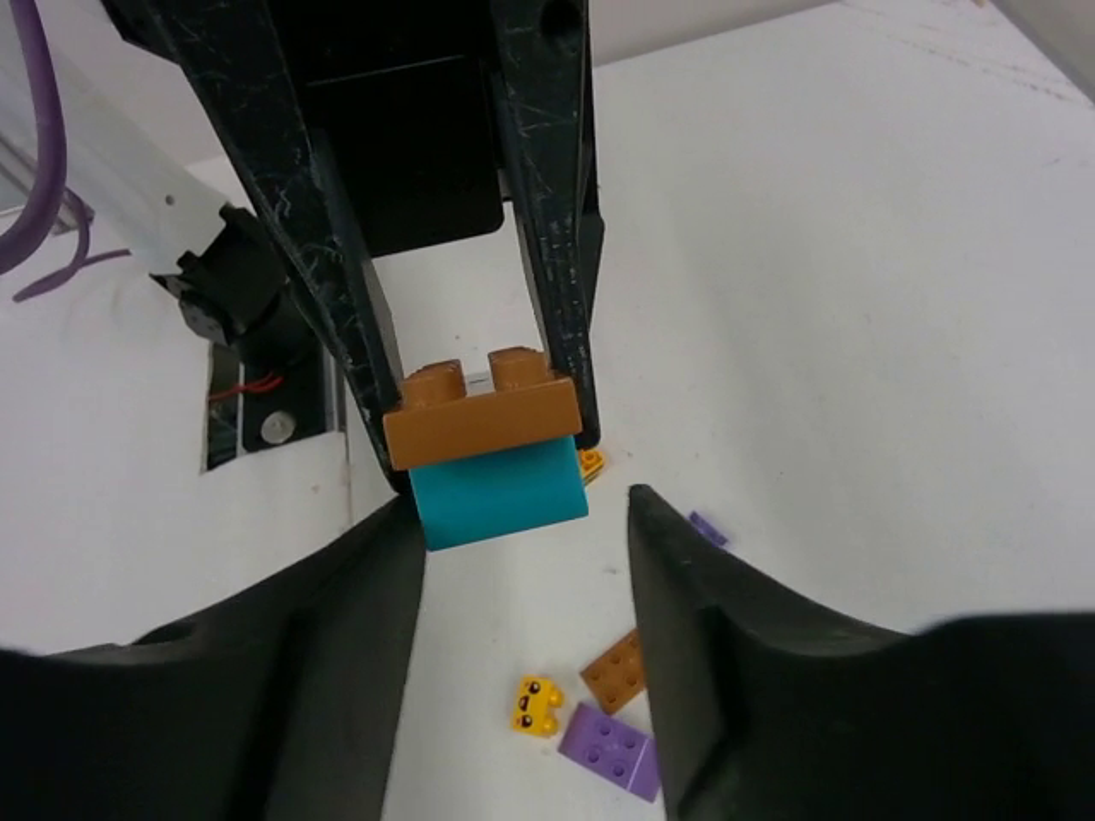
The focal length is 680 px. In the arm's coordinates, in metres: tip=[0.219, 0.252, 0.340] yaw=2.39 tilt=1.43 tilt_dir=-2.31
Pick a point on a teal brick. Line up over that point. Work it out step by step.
Teal brick: pixel (495, 488)
Where the gripper would land: (527, 502)
Offset right in the picture ≈ -0.002 m
Offset up in the picture ≈ -0.008 m, after correcting for the viewing angle (in raw pixels, the point is above the landing spot)
Picture right, in the arm's axes = (cos(yaw), sin(yaw)) = (cos(2.39), sin(2.39)) = (-0.731, 0.683)
Picture up, in the arm's axes = (-sin(yaw), cos(yaw)) = (-0.683, -0.731)
Move = offset right · picture right + offset up · picture up = -0.002 · (-0.731, 0.683) + (-0.008) · (-0.683, -0.731) = (0.007, 0.004) m
New position = tip + move = (0.219, 0.252) + (0.007, 0.004) = (0.226, 0.256) m
Length of the move = √(0.007² + 0.004²) = 0.008 m
Lined up before moving (within 0.02 m)? 0.008 < 0.02, so yes
